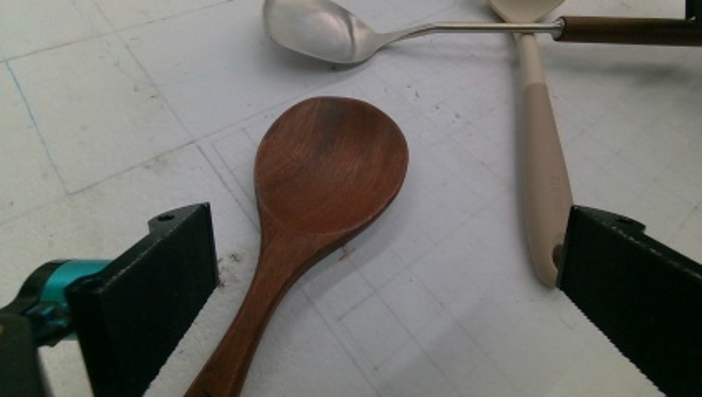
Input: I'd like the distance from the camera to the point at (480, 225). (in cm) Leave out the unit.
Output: 18.3
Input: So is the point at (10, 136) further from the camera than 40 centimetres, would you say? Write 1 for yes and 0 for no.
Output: 0
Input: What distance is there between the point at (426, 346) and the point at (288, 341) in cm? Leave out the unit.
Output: 5.6
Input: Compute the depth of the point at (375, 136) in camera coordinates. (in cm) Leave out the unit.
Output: 19.4
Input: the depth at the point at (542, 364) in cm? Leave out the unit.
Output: 14.6
